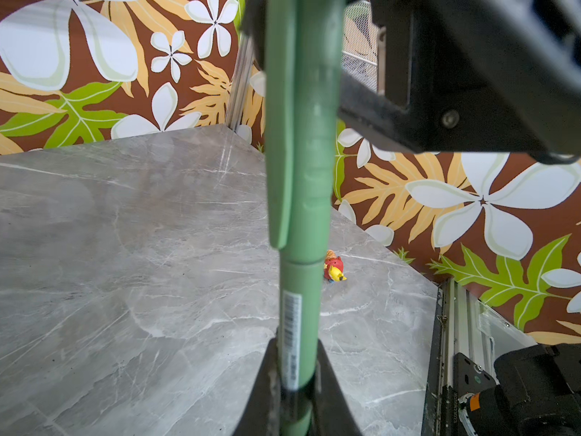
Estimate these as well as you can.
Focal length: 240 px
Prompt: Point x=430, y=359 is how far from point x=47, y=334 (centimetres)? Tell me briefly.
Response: Around 52.4 cm.

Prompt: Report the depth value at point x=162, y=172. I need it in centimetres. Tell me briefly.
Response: 49.1 cm or so.

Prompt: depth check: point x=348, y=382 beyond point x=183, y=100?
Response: no

